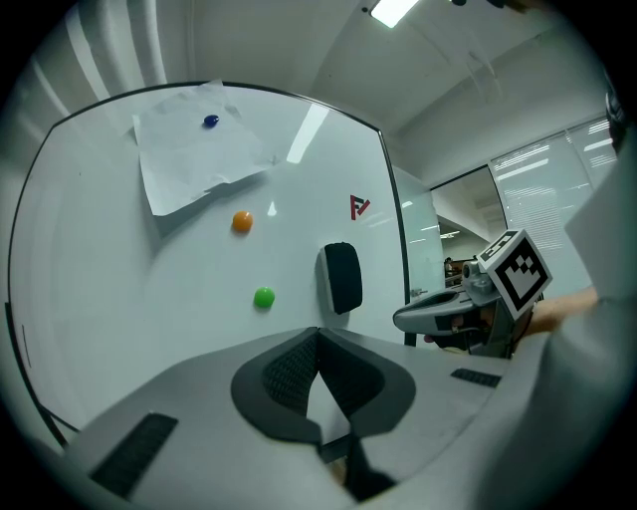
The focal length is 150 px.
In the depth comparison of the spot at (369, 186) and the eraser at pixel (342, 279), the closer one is the eraser at pixel (342, 279).
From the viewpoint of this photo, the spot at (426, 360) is 0.044 meters away.
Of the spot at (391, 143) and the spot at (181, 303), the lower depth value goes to the spot at (181, 303).
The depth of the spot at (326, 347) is 0.072 meters.
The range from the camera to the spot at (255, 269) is 0.216 meters.
